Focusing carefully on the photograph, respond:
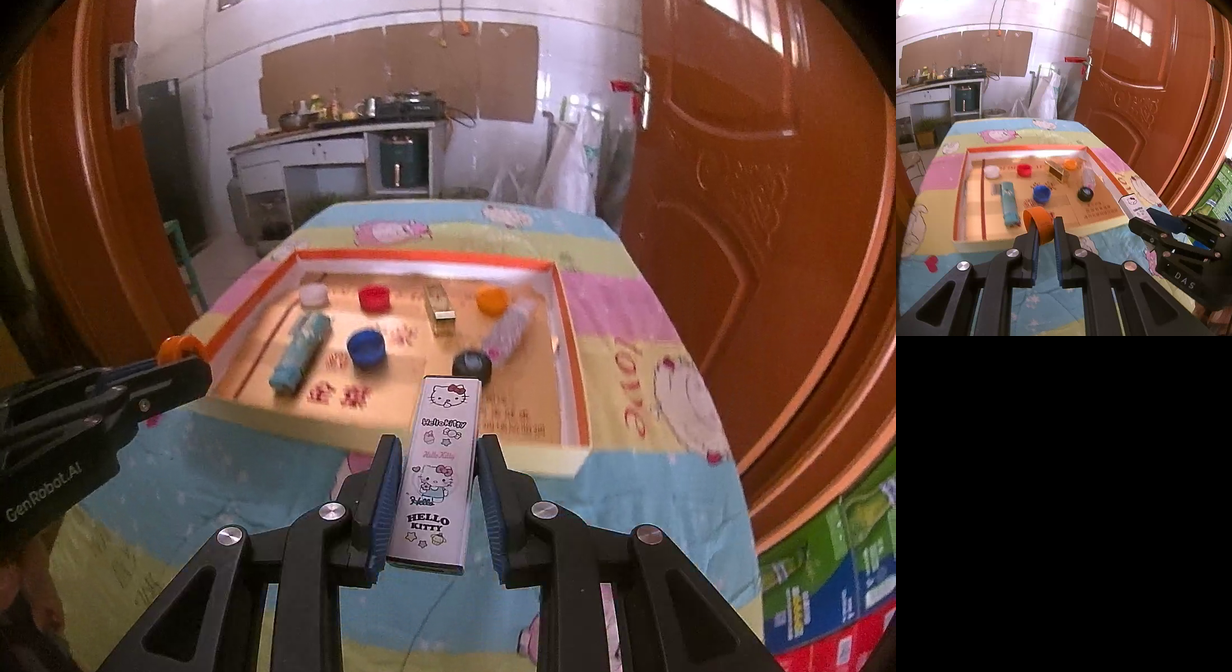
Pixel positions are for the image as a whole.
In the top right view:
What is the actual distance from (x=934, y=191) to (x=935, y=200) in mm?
26

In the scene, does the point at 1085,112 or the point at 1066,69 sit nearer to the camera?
the point at 1085,112

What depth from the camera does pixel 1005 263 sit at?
2.41 inches

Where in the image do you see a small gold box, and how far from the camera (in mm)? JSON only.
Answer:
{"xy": [1058, 172], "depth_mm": 314}

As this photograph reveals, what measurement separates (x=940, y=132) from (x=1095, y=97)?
1.598 metres

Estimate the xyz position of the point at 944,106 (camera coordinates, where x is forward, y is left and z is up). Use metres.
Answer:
(1.364, 1.337, 0.742)

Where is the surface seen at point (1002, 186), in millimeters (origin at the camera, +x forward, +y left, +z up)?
(253, 101, -31)

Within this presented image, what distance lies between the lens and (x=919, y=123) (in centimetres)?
122.9

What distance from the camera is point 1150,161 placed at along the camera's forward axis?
65.3 cm

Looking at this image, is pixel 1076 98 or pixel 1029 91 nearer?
pixel 1076 98

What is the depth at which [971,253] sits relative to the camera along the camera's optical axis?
0.527 feet

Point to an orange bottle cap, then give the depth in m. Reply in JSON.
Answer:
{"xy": [1039, 224], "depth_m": 0.100}

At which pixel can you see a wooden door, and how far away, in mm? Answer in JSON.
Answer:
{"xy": [1148, 89], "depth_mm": 596}

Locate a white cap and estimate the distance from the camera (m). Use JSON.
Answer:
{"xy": [992, 172], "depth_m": 0.277}

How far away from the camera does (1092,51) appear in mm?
880

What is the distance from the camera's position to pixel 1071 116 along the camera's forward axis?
162.7 cm

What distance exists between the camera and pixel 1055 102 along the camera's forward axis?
4.774 feet

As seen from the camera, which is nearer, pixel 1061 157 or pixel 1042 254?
pixel 1042 254

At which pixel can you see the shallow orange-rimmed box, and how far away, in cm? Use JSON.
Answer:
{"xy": [959, 204], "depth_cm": 19.6}

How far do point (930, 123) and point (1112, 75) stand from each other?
6.123ft

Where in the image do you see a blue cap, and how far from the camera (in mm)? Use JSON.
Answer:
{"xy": [1042, 193], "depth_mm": 264}

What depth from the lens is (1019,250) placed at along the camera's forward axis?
7.3 centimetres

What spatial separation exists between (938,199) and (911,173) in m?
1.392
